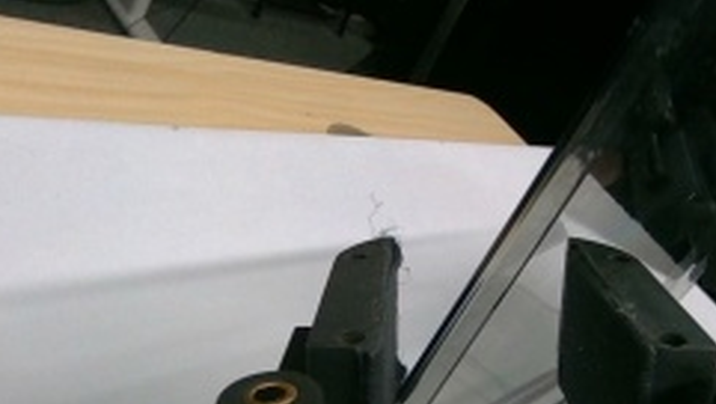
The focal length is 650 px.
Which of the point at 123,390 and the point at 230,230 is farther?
the point at 230,230

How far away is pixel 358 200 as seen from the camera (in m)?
0.32

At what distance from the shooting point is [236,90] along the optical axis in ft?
1.26

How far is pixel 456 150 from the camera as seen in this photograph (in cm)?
43.7

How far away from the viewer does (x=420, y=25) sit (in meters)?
1.51

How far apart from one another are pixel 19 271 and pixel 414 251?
0.569 feet

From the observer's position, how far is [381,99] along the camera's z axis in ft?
1.62

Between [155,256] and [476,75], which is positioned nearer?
[155,256]

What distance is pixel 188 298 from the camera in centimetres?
21.6

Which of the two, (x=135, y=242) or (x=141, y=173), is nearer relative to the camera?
(x=135, y=242)

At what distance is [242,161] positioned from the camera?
0.957 ft

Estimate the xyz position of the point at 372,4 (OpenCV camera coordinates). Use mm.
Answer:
(71, -832, 2798)

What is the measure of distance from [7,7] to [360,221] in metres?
1.55

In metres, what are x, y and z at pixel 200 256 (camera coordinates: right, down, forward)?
(-0.055, 0.020, 0.234)

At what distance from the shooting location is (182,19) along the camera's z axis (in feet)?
6.57

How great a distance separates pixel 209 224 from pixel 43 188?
56mm

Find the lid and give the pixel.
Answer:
(625, 176)
